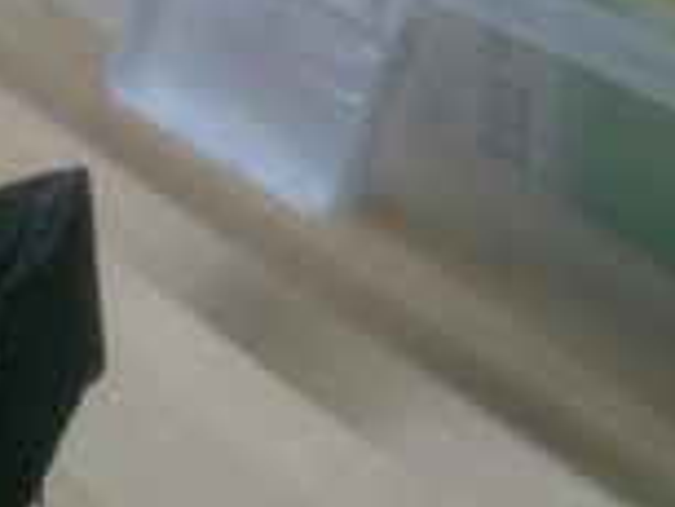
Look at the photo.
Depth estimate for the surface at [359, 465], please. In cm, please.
About 22.4 cm.
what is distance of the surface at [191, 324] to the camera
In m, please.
0.249 m from the camera.
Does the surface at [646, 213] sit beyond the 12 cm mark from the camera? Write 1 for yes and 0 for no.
1
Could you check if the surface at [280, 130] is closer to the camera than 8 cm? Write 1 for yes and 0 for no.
0
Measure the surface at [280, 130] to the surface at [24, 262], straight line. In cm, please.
Around 12.2 cm, point to point.
